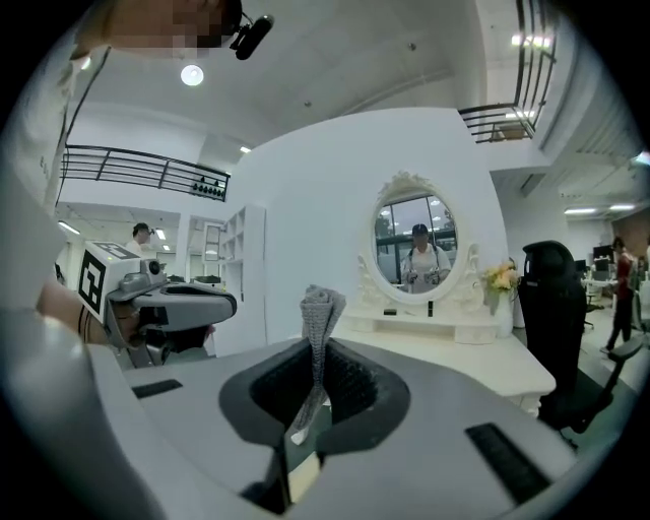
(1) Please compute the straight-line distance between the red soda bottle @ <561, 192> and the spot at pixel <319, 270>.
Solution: The camera can't see the red soda bottle from here.
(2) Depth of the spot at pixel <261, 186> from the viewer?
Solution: It's roughly 185cm from the lens.
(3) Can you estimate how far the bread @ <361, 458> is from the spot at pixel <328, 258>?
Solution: I don't see any bread in this image.
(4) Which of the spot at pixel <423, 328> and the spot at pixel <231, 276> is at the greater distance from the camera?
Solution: The spot at pixel <231, 276> is further.
